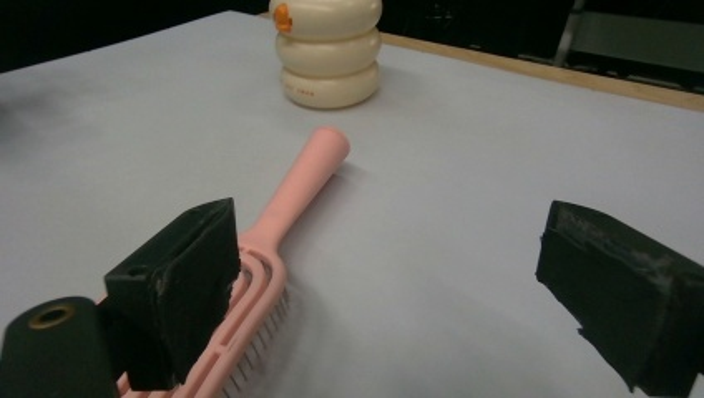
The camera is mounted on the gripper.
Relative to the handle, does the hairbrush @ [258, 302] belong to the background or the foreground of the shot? The foreground.
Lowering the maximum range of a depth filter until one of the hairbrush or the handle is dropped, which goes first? The handle.
